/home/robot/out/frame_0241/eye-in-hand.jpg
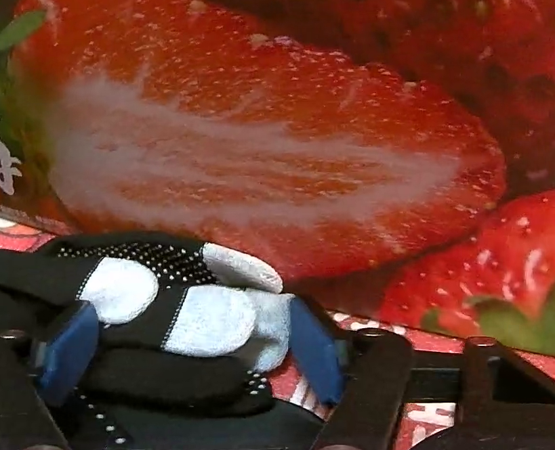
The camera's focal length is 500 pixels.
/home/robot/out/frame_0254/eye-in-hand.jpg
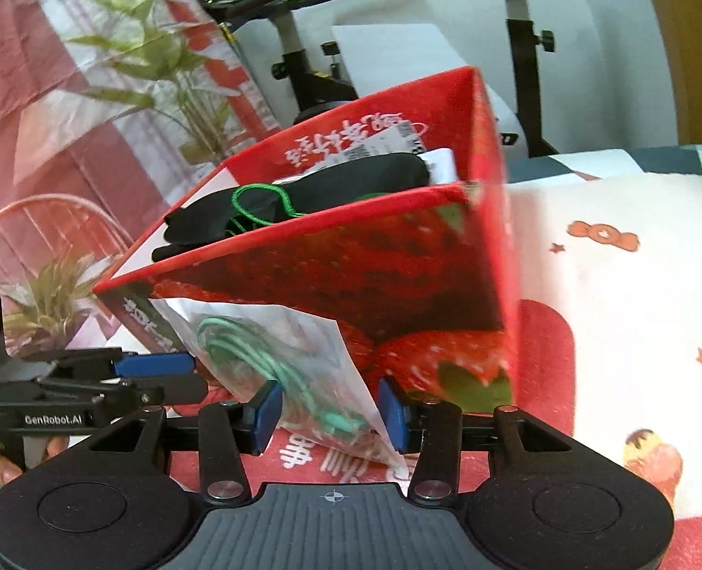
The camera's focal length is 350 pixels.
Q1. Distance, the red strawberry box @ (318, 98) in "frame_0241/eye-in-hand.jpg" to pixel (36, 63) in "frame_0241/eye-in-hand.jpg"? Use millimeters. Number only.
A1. 91

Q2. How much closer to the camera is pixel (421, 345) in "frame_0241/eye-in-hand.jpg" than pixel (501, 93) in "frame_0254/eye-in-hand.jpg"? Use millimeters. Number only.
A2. 699

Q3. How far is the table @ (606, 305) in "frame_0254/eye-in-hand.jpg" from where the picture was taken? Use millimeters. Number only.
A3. 177

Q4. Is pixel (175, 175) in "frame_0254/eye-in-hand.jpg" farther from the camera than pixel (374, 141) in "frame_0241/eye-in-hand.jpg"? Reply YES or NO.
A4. YES

